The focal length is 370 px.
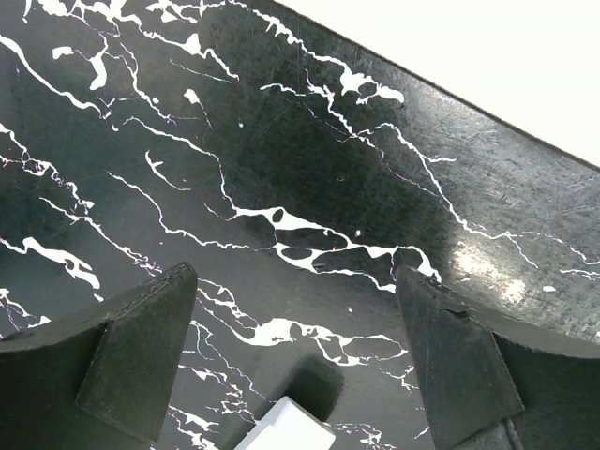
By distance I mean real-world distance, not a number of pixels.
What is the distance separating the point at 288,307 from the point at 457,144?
10.8 centimetres

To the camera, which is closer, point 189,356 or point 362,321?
point 362,321

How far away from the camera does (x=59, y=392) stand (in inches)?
2.52

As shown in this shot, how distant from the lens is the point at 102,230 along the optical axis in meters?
0.20

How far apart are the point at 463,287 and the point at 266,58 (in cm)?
13.0

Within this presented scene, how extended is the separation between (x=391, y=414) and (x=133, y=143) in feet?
0.62

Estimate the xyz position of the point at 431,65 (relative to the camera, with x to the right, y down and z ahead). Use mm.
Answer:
(49, -62, 138)

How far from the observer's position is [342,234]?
167 mm

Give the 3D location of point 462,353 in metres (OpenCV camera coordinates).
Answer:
(0.041, 0.032, 0.093)

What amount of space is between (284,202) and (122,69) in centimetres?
9.6

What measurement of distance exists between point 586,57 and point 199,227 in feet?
0.56

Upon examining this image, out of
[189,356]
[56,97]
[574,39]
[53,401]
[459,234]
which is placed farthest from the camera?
[189,356]

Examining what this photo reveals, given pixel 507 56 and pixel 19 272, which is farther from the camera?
pixel 19 272

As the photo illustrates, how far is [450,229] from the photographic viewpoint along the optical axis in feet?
0.51

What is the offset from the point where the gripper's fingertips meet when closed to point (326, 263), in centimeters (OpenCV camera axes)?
(1.4, -0.3, 2.4)

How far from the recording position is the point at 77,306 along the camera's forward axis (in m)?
0.22

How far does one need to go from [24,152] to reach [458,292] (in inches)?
9.05

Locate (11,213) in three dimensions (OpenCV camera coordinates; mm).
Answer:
(-165, -9, 206)

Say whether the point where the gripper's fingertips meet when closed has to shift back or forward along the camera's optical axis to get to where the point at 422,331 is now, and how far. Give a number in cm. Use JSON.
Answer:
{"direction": "back", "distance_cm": 2.7}

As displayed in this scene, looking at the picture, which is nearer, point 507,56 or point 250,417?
point 507,56

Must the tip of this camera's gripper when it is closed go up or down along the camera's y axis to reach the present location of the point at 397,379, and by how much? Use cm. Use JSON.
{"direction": "down", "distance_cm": 5.7}

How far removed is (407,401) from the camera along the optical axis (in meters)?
0.19

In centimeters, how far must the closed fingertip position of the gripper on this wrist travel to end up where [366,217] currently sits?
4.1

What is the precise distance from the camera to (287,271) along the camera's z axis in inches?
7.03

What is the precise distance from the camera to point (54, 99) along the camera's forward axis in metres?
0.18

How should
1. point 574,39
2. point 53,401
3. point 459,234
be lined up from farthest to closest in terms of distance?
point 459,234 → point 574,39 → point 53,401

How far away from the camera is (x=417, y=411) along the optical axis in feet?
0.61
